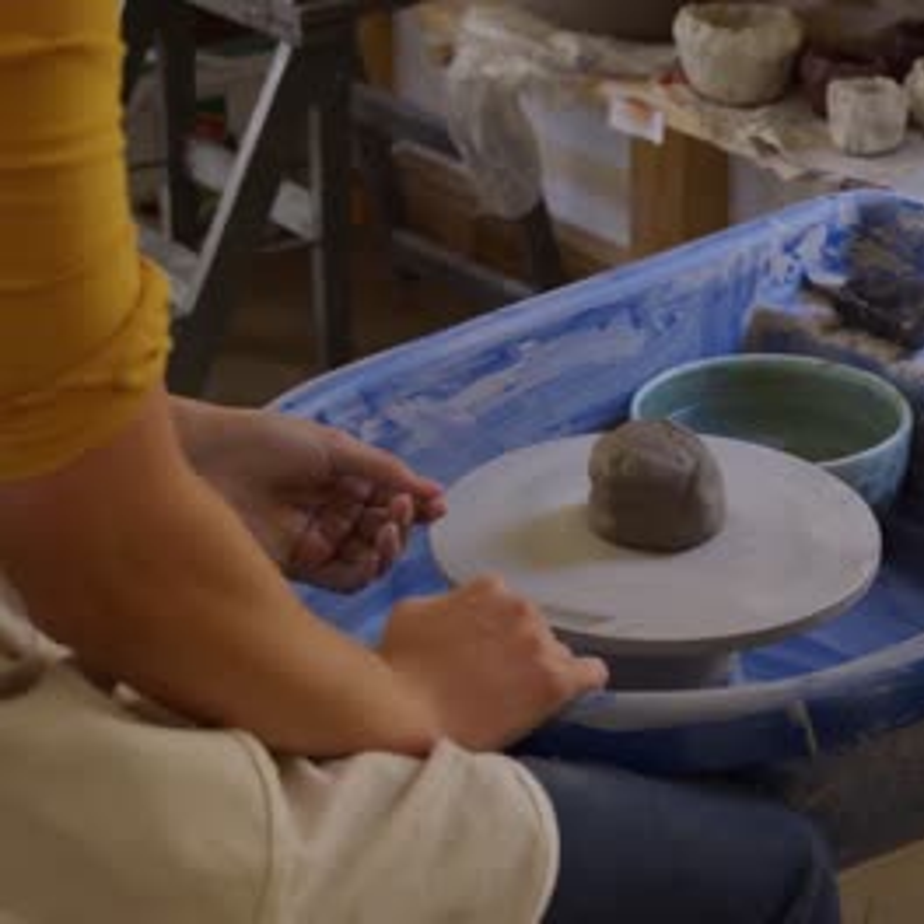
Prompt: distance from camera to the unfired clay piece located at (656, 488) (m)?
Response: Approximately 2.190m.

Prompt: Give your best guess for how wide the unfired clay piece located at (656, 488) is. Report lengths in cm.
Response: My estimate is 9.2cm.

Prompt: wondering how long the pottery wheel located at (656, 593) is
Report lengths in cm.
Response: It's 27.9cm long.

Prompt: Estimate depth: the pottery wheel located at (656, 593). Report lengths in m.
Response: About 2.166m from the camera.

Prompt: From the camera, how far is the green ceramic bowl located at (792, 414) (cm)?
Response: The camera is 249.7cm from the green ceramic bowl located at (792, 414).

